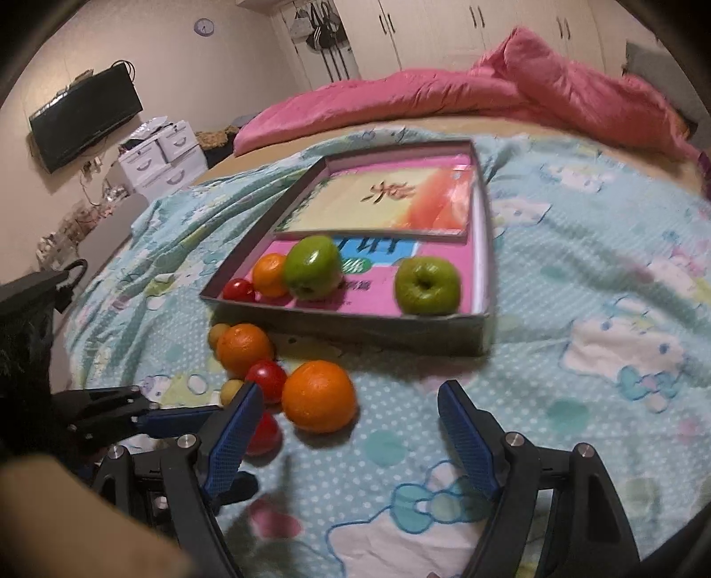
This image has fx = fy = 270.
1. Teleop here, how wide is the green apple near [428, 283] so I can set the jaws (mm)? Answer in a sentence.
Measured across, the green apple near [428, 283] comes to 34 mm.
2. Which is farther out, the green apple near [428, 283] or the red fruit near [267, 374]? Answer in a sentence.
In this photo, of the green apple near [428, 283] and the red fruit near [267, 374], the more distant one is the red fruit.
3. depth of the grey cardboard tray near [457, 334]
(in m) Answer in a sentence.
The camera is separated from the grey cardboard tray near [457, 334] by 0.133 m.
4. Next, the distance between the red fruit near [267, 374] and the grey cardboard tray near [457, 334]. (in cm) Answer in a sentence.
The distance separating the red fruit near [267, 374] and the grey cardboard tray near [457, 334] is roughly 11.1 cm.
